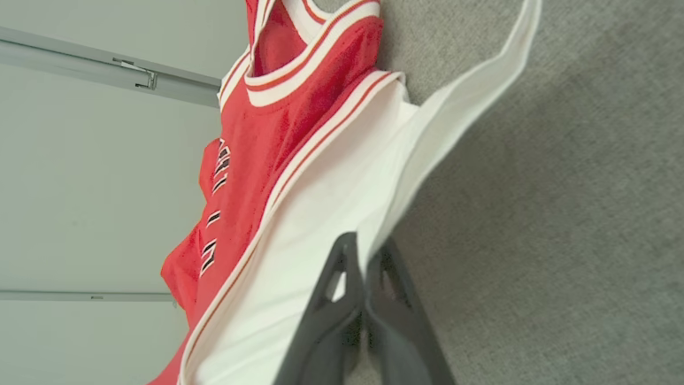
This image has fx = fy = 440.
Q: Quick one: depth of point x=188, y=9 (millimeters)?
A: 755 mm
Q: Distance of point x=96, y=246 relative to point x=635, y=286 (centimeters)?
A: 131.8 cm
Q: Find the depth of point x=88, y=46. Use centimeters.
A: 77.3 cm
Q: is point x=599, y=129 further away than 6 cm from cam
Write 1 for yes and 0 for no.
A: 1
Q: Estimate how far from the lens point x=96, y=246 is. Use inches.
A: 46.8 in
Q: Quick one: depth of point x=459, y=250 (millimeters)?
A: 157 mm
